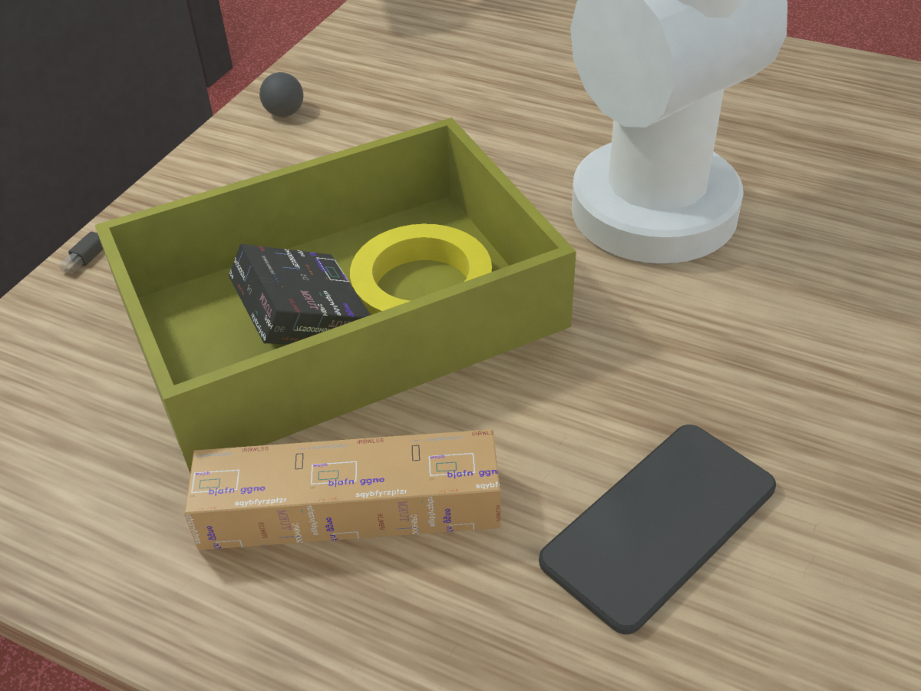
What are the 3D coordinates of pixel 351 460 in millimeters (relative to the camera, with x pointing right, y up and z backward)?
(-69, -72, -635)

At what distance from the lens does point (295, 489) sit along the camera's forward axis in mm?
621

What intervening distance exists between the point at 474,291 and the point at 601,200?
185 millimetres

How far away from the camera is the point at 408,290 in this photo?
803 mm

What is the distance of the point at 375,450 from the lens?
64.0cm

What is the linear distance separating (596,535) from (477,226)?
1.065ft

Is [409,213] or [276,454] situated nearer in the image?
[276,454]

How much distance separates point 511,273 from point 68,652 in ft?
1.211

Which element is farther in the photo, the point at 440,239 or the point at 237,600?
the point at 440,239

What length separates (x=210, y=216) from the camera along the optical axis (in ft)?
2.591

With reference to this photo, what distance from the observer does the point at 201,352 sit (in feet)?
2.496

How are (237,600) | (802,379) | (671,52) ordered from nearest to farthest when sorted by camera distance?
(237,600), (671,52), (802,379)

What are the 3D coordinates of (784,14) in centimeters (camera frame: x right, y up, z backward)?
(23.4, 24.0, -73.0)

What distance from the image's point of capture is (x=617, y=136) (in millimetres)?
800

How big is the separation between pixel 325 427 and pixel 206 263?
0.198 metres

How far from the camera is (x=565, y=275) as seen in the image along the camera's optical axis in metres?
0.731

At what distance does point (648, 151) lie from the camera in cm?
78.0
